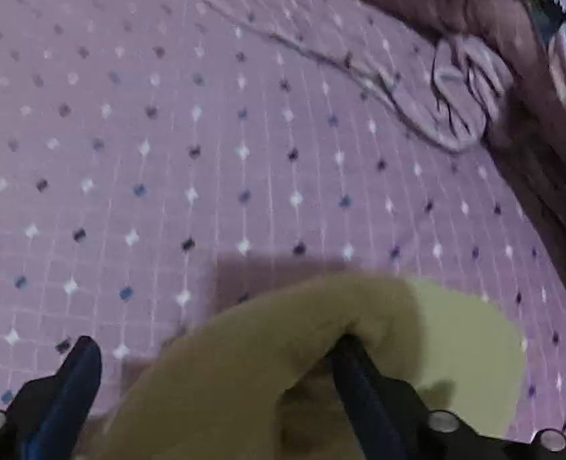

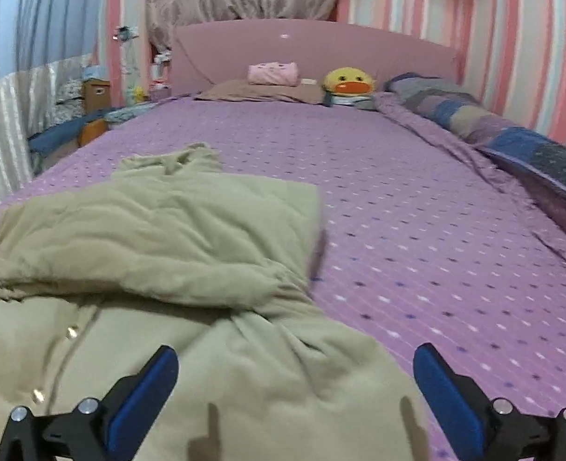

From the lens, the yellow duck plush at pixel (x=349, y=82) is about 57.8 in away.
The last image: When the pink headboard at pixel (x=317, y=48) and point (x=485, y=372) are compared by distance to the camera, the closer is point (x=485, y=372).
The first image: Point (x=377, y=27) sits 13.2 in from the camera.
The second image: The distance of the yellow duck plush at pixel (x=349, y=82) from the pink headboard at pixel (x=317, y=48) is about 13.4 in.
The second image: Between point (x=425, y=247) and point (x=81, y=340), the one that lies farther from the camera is point (x=425, y=247).
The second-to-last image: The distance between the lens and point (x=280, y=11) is 13.4 in.
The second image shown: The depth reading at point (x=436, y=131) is 36.6 in.
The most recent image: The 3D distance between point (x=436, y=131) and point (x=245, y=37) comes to 52.7 in.
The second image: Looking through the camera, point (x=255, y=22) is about 59.2 in away.
